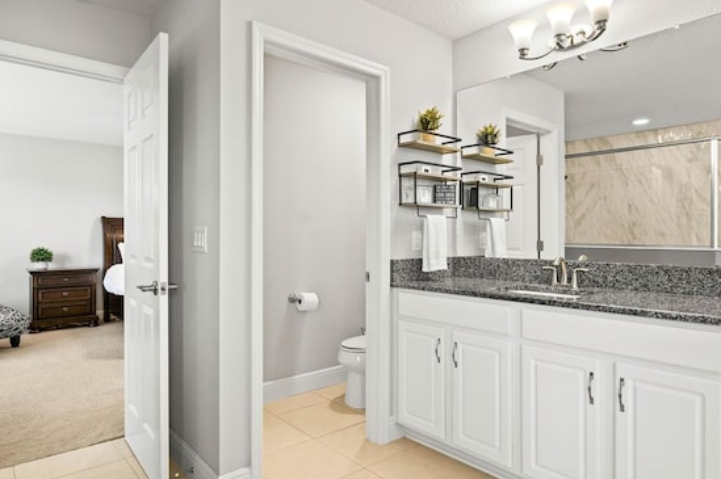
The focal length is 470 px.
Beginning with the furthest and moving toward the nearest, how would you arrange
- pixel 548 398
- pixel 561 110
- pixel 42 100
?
pixel 42 100
pixel 561 110
pixel 548 398

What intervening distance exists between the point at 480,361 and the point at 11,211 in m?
6.63

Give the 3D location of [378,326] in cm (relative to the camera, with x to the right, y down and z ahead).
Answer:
(11, 50, 272)

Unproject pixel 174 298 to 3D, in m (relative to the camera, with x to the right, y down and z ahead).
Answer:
(-1.01, 0.32, 2.57)

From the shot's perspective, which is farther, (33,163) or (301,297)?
(33,163)

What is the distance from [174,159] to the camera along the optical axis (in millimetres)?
2539

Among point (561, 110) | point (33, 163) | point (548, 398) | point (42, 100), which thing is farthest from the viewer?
point (33, 163)

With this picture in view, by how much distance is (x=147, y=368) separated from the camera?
2337 millimetres

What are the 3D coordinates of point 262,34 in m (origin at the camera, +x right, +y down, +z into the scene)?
(-0.45, -0.94, 2.18)

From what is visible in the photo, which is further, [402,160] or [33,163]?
[33,163]

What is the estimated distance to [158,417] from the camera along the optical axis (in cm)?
217

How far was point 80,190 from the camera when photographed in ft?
22.3

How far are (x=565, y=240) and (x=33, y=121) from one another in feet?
20.1

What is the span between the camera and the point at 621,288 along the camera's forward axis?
2.33 m

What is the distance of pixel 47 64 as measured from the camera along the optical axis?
2483 mm

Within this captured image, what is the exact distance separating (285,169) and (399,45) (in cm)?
122

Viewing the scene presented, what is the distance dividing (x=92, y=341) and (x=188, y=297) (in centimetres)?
386

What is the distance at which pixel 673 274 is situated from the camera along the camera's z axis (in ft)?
7.06

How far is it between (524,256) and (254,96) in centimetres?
175

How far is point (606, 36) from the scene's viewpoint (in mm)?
2375

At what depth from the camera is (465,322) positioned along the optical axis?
2.33 metres

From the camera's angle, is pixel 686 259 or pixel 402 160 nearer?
pixel 686 259

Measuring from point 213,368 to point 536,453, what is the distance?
148 cm
